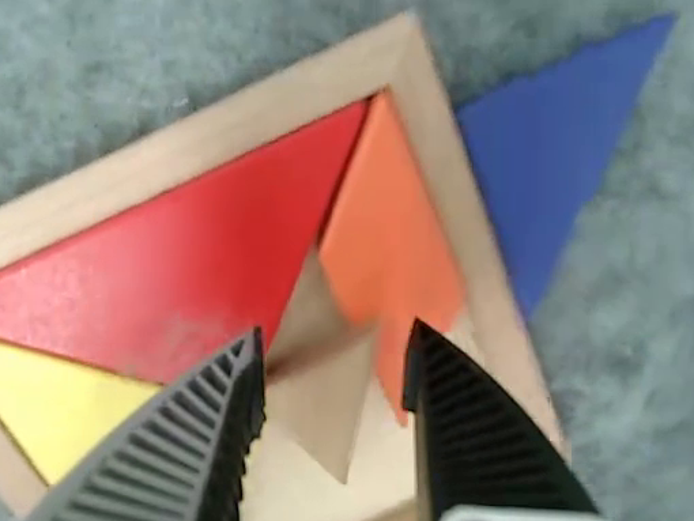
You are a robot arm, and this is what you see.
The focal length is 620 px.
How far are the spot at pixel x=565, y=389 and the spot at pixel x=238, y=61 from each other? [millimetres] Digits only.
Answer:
89
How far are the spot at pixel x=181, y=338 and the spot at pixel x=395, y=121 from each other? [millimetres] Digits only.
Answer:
57
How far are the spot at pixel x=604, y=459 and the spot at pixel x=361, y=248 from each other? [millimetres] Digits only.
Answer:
74
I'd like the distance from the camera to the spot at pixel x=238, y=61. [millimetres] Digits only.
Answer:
100
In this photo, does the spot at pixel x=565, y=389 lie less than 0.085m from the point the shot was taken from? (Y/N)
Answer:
N
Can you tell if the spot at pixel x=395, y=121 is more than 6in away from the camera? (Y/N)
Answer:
N
